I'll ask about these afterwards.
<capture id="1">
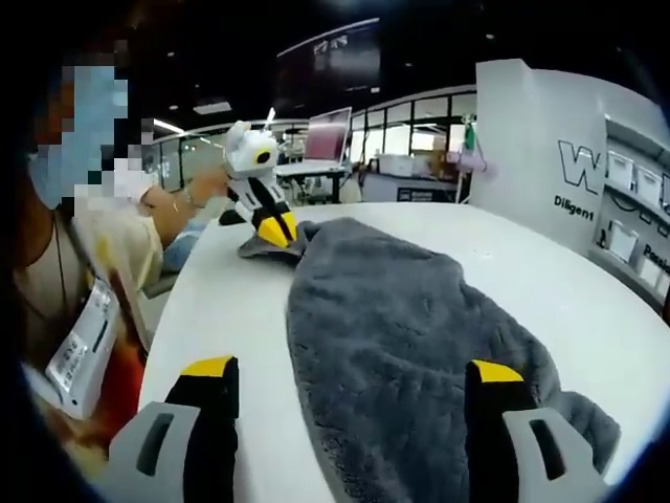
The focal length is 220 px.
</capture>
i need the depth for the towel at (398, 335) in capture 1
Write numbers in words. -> twenty-one centimetres
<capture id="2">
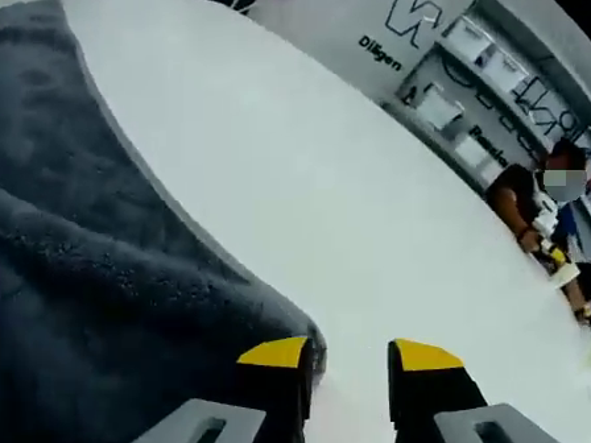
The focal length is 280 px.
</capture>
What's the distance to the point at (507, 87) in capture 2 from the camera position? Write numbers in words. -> one hundred twenty-nine centimetres
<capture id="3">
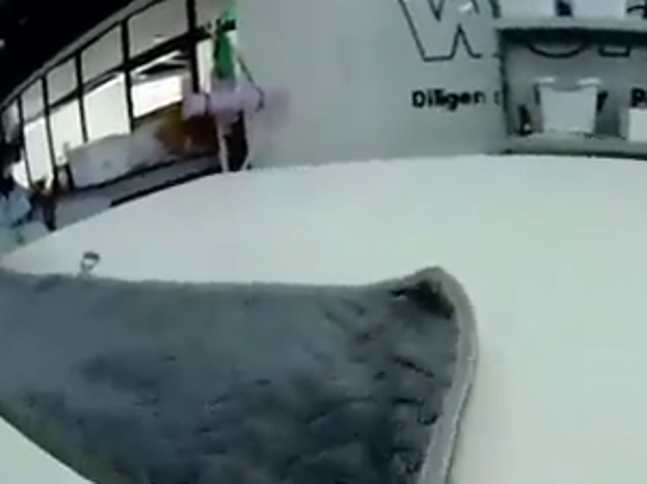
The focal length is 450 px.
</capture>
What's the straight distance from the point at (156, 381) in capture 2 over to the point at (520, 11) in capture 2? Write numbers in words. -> two hundred ninety-six centimetres
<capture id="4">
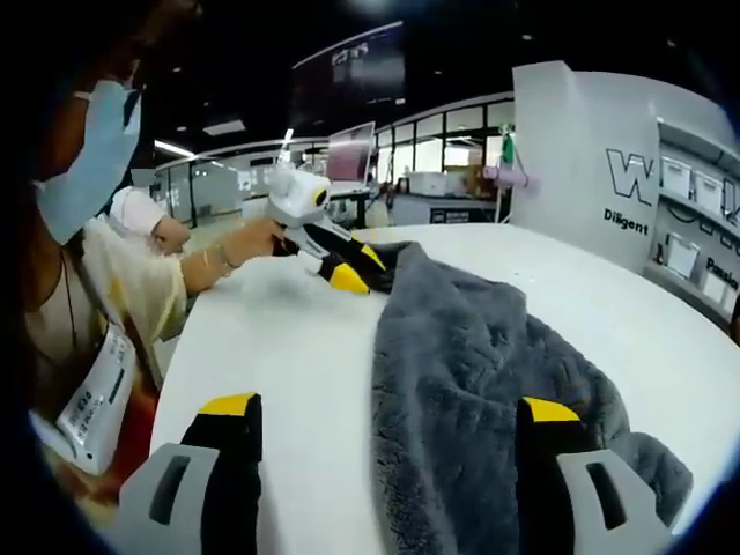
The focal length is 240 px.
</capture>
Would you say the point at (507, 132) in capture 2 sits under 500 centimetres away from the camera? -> yes
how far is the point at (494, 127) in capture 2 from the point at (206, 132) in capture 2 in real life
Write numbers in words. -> two hundred fifty-eight centimetres
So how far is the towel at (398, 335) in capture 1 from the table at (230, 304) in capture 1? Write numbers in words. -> twenty centimetres
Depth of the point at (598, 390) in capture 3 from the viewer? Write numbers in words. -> fifteen centimetres
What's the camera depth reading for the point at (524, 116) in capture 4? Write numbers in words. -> one hundred ninety-one centimetres
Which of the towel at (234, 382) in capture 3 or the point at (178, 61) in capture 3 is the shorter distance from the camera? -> the towel at (234, 382) in capture 3
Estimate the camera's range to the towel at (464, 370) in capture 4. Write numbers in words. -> twenty centimetres
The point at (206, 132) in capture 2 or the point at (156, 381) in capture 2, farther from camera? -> the point at (206, 132) in capture 2
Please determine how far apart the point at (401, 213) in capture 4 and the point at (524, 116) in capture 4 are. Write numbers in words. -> one hundred ninety-one centimetres
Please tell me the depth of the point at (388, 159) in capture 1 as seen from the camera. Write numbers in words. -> two hundred twenty-two centimetres
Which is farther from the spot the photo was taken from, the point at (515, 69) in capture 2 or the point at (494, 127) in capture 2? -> the point at (494, 127) in capture 2
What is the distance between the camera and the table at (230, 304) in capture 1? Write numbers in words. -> twenty-five centimetres
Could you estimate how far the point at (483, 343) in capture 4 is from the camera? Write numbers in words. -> twenty-two centimetres
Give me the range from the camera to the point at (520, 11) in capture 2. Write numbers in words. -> one hundred twenty-eight centimetres
